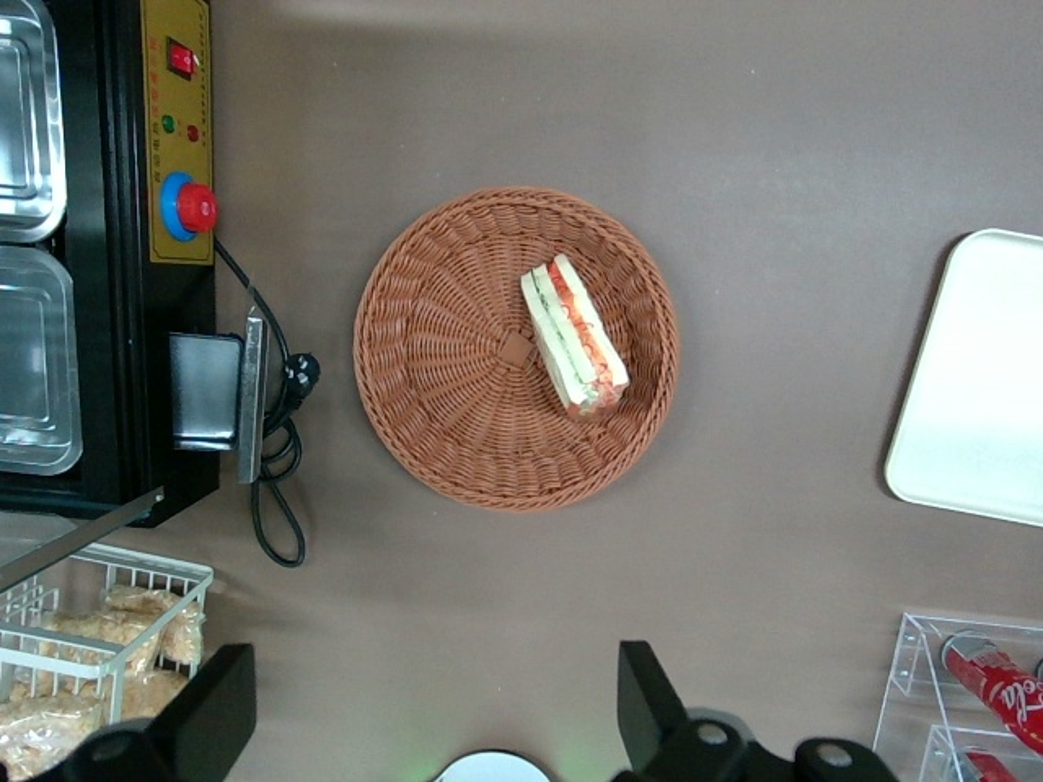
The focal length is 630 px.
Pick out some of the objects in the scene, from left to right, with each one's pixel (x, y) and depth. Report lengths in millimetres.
- packaged bread: [36, 735]; 537 mm
- clear plastic container: [39, 391]; 520 mm
- white wire basket: [44, 662]; 503 mm
- packaged bread: [119, 628]; 613 mm
- black machine: [134, 241]; 490 mm
- packaged bread: [145, 694]; 638 mm
- packaged bread: [181, 641]; 643 mm
- round wicker tray: [452, 380]; 608 mm
- wrapped sandwich: [589, 377]; 502 mm
- clear acrylic bin: [928, 717]; 655 mm
- white rectangular tray: [968, 435]; 603 mm
- red soda can: [1014, 696]; 565 mm

